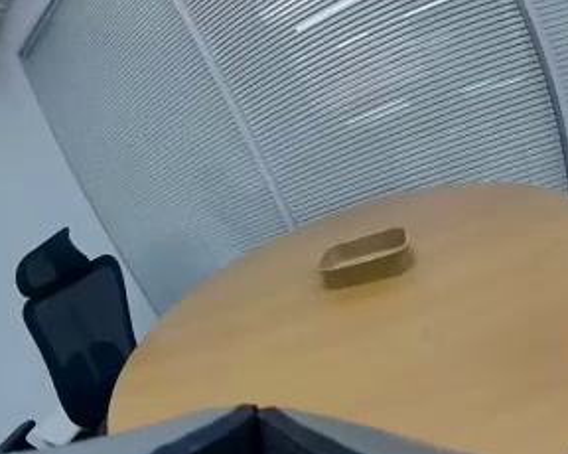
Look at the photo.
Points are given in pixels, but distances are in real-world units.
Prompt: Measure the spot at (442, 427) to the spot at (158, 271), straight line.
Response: 70.1 inches

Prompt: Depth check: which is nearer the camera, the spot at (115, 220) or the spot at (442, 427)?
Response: the spot at (442, 427)

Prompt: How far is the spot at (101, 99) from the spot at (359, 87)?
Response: 53.3 inches

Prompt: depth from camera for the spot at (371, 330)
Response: 16.6 inches

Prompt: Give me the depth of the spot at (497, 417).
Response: 8.4 inches

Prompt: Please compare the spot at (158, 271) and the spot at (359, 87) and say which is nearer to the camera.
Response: the spot at (359, 87)

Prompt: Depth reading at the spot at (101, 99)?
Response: 57.3 inches

